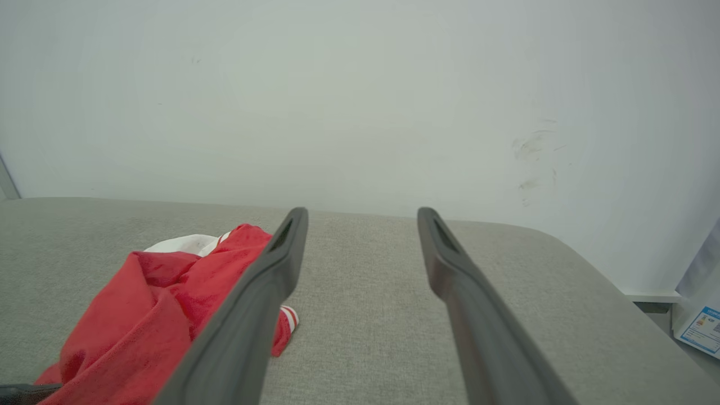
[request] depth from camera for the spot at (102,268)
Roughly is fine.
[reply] 31 cm.
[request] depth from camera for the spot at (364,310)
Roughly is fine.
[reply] 28 cm.
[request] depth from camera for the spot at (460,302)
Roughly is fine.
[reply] 7 cm.
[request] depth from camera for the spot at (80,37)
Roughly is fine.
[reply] 56 cm.
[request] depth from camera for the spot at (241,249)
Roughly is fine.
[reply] 28 cm.
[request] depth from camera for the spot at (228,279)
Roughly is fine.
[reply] 24 cm.
